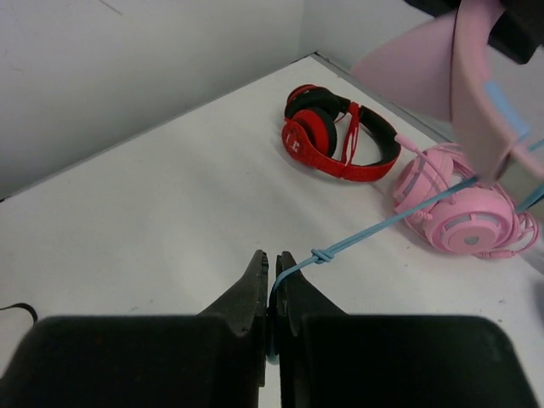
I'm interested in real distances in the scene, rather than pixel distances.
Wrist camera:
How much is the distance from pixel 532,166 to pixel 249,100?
roughly 22.8 in
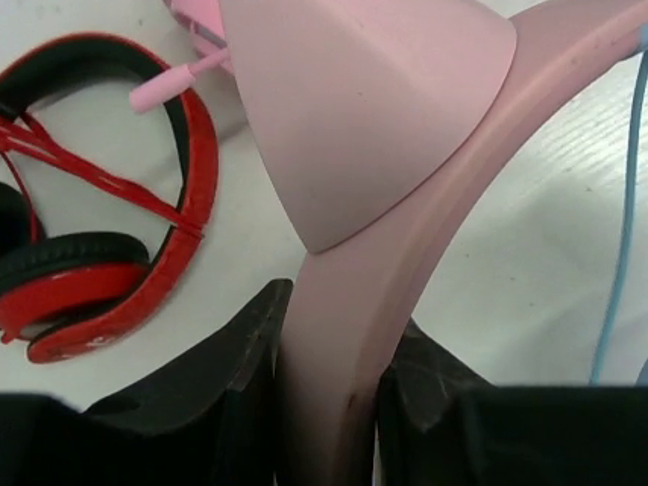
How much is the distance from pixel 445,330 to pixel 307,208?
roughly 10.1 in
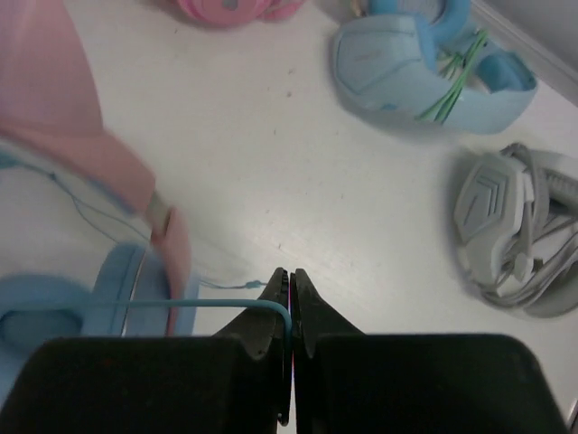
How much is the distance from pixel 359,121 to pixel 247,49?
roughly 6.0 in
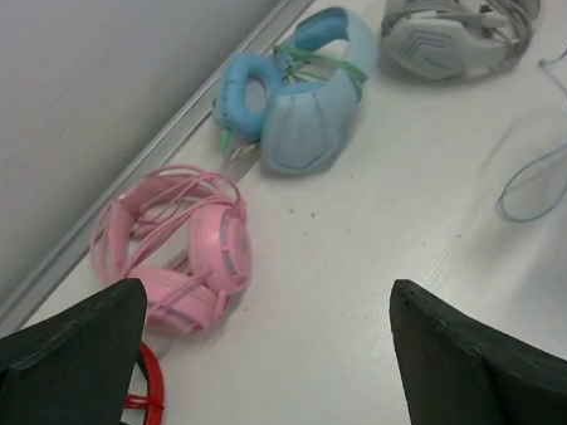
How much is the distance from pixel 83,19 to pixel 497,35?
roughly 18.8 in
